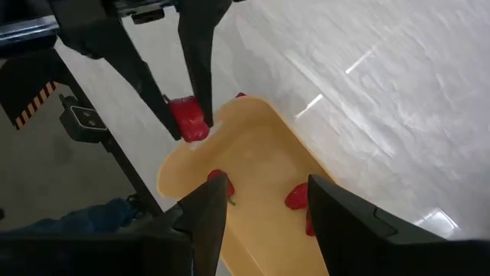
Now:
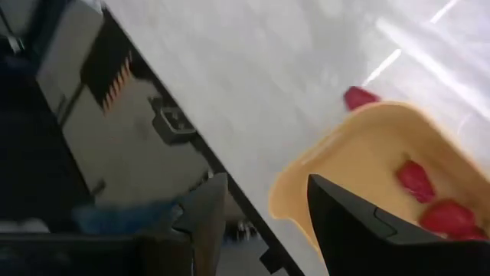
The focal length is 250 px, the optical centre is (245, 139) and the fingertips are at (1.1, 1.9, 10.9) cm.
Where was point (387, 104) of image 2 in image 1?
[252, 98]
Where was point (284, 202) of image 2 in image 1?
[174, 184]
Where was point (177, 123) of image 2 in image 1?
[87, 120]
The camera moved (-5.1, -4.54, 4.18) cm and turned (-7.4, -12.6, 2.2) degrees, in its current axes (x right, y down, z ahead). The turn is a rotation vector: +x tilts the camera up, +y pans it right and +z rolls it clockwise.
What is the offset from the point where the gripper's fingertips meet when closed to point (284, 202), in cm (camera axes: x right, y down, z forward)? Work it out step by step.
Match in image 1: (174, 184)
Lens distortion: small
Without the rotation = (174, 184) rotated by (7.4, 12.6, -2.2) degrees = (233, 152)
Parallax in x = 233 - 284 = -51 px
Pixels from centre = 233 - 245 = -12 px
Depth = (focal length · move right - pixels from centre · move ahead) / parallax = (250 · (-5.1) - (-12) · 4.18) / (-51) = (-1275 - (-50.16)) / (-51) = -1224.84 / (-51) = 24.0 cm
Right of the camera = (x - centre x) · depth / focal length = (284 - 245) · 24.0 / 250 = 3.7 cm
Down from the camera = (y - centre y) · depth / focal length = (202 - 139) · 24.0 / 250 = 6.0 cm
From the fingertips = (right, down, depth) - fingertips = (3.7, 6.0, 24.0) - (1.1, 1.9, 10.9) = (2.6, 4.1, 13.1) cm
Between the fingers? no
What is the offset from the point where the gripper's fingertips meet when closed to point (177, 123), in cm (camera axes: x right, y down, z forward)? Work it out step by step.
Match in image 1: (87, 120)
Lens distortion: small
Without the rotation = (87, 120) rotated by (7.4, 12.6, -2.2) degrees = (153, 95)
Parallax in y = 95 - 123 = -28 px
Pixels from centre = 95 - 139 = -44 px
Depth = (focal length · move down - pixels from centre · move ahead) / parallax = (250 · (-4.54) - (-44) · 4.18) / (-28) = (-1135 - (-183.92)) / (-28) = -951.08 / (-28) = 34.0 cm
Right of the camera = (x - centre x) · depth / focal length = (177 - 245) · 34.0 / 250 = -9.2 cm
Down from the camera = (y - centre y) · depth / focal length = (123 - 139) · 34.0 / 250 = -2.2 cm
From the fingertips = (right, down, depth) - fingertips = (-9.2, -2.2, 34.0) - (1.1, 1.9, 10.9) = (-10.3, -4.1, 23.1) cm
Between the fingers? no
